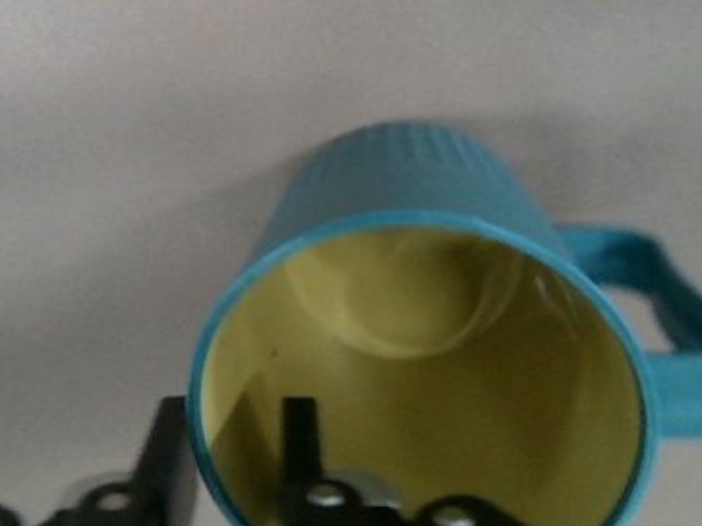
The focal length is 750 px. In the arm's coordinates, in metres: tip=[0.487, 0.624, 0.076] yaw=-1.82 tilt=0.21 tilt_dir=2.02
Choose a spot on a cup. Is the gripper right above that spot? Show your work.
Cup: at (409, 292)
Spot straight below the gripper: (237, 437)
Error right in the image ≈ 0.037 m
Error up in the image ≈ 0.008 m
Image right, in the arm's axes = (cos(yaw), sin(yaw)) = (cos(-1.82), sin(-1.82)) = (-0.247, -0.969)
Image up, in the arm's axes = (-sin(yaw), cos(yaw)) = (0.969, -0.247)
Move = error right × image right + error up × image up = 0.037 × (-0.247, -0.969) + 0.008 × (0.969, -0.247) = (-0.001, -0.038) m
New position = tip + move = (0.487, 0.624) + (-0.001, -0.038) = (0.486, 0.586) m
Length of the move = √((-0.001)² + (-0.038)²) = 0.038 m
Lined up (within 0.02 m)? 0.038 ≥ 0.02, so no
